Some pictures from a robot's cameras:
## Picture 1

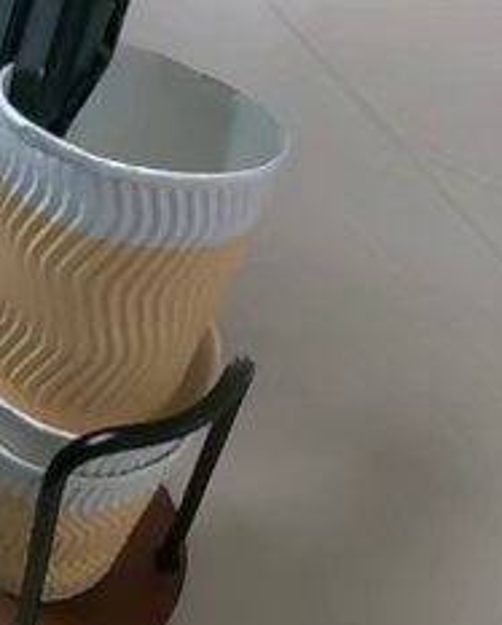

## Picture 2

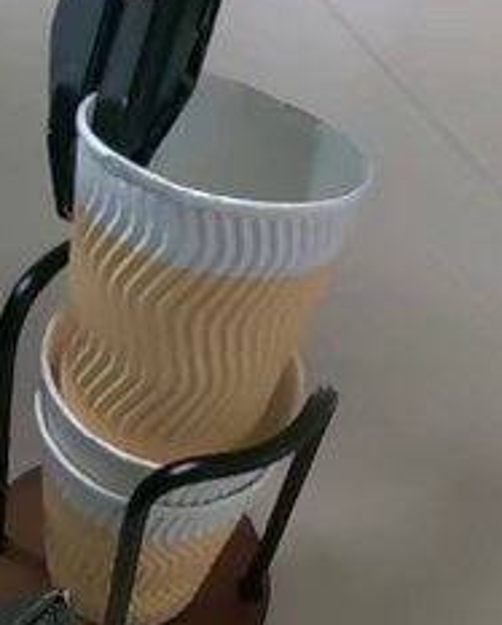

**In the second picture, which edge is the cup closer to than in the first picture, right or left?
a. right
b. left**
a

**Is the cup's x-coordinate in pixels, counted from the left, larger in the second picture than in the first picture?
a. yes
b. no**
a

